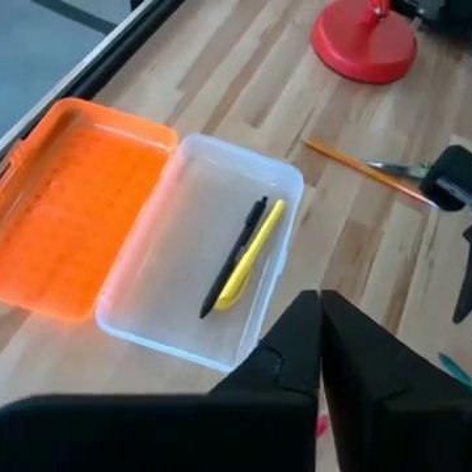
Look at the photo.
In the approach direction, what's the distance between the fingertips and the black pen seen at [236, 253]? In metres, please. Roughly is fine. Format: JSON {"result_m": 0.30}
Gripper needs to go left or right to reach the black pen seen at [236, 253]? Format: JSON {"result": "left"}
